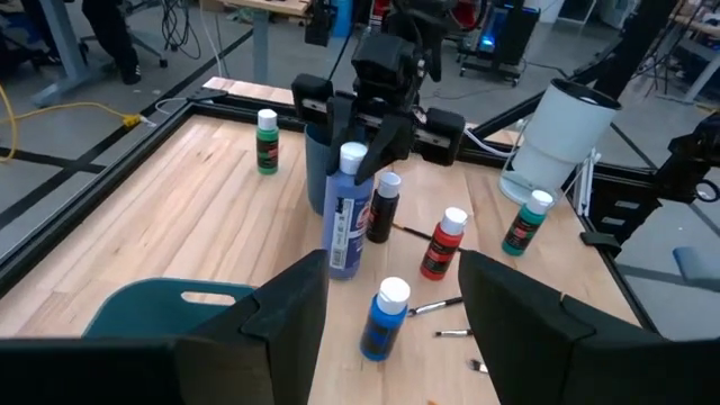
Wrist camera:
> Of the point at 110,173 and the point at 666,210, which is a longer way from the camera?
The point at 666,210.
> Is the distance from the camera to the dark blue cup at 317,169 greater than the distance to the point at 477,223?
No.
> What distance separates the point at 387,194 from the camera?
Roughly 455 mm.
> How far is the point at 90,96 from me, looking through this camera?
Roughly 2306 mm.
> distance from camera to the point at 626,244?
Roughly 1997 mm.
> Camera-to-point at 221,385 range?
Roughly 45 mm.
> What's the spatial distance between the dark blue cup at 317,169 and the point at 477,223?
Roughly 269 mm.
